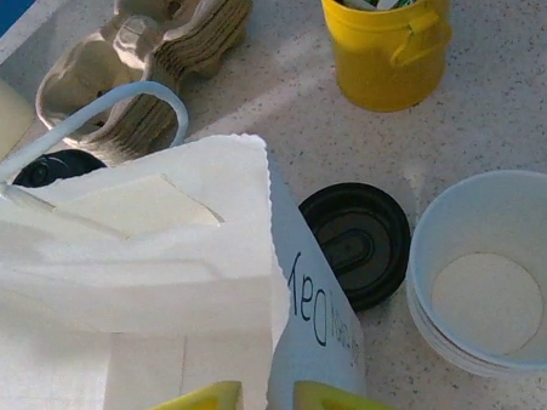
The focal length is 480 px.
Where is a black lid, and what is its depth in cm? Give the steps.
Pixel: (359, 226)
Endpoints: (337, 185), (395, 292)
Span in the image = √((395 − 337)² + (292 − 185)²) = 122 px
Actual span ≈ 8.6 cm
Distance from the camera = focal length × actual span ÷ span in the image = 480 × 8.6 ÷ 122 = 33.8 cm
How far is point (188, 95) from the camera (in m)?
0.470
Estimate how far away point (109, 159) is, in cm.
40.8
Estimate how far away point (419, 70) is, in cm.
35.7
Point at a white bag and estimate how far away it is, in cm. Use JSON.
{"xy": [30, 329], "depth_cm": 27.7}
